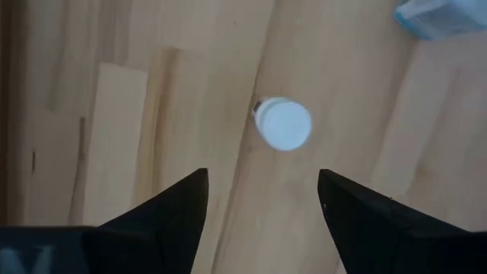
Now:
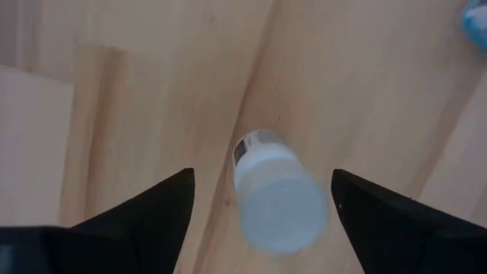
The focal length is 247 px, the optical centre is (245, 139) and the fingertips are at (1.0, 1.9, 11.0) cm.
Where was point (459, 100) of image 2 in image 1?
[401, 69]
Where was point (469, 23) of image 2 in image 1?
[399, 15]
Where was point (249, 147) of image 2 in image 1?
[263, 102]
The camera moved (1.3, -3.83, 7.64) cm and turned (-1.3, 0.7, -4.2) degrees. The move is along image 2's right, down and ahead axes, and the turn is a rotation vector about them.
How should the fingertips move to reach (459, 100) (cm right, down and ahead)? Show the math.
Match in image 1: (401, 69)
Lens distortion: small
With the camera's turn undone = (401, 69) rotated by (1.3, -0.7, 4.2) degrees = (403, 75)
Shift in x = 403 − 459 = -56 px
Pixels from centre = 403 − 245 = 158 px
Depth = (focal length × move right − pixels from centre × move ahead) ÷ shift = (247 × 1.3 − 158 × 7.64) ÷ (-56) = (321.1 − 1207.12) ÷ (-56) = -886.02 ÷ (-56) = 15.8 cm
Right of the camera ≈ 13.9 cm
Down from the camera ≈ -2.5 cm
From the fingertips = (right, down, depth) − fingertips = (13.9, -2.5, 15.8) − (1.0, 1.9, 11.0) = (12.9, -4.4, 4.8) cm
Is that point where the fingertips would close? no
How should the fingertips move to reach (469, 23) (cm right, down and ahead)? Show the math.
Match in image 1: (399, 15)
Lens distortion: small
With the camera's turn undone = (399, 15) rotated by (1.3, -0.7, 4.2) degrees = (405, 21)
Shift in x = 405 − 469 = -64 px
Pixels from centre = 405 − 245 = 160 px
Depth = (focal length × move right − pixels from centre × move ahead) ÷ shift = (247 × 1.3 − 160 × 7.64) ÷ (-64) = (321.1 − 1222.4) ÷ (-64) = -901.3 ÷ (-64) = 14.1 cm
Right of the camera ≈ 12.9 cm
Down from the camera ≈ -6.7 cm
From the fingertips = (right, down, depth) − fingertips = (12.9, -6.7, 14.1) − (1.0, 1.9, 11.0) = (11.9, -8.6, 3.1) cm
Is that point where the fingertips would close? no
